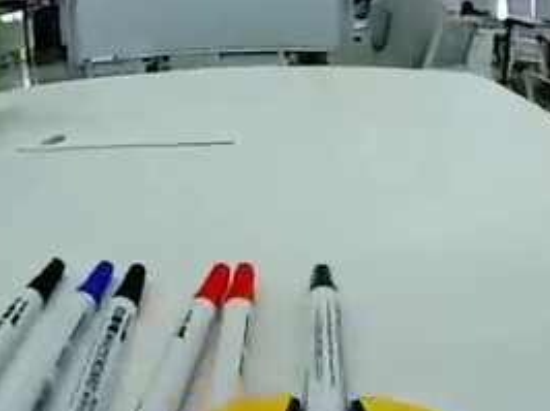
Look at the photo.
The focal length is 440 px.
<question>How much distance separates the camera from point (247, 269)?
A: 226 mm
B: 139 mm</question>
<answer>A</answer>
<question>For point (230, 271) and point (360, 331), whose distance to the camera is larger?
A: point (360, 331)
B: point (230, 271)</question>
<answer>B</answer>
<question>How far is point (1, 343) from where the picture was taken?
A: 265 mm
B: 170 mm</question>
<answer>B</answer>
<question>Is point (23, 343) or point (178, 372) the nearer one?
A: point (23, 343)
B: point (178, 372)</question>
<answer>B</answer>
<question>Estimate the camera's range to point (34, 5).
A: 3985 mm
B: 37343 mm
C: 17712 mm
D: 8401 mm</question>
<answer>A</answer>
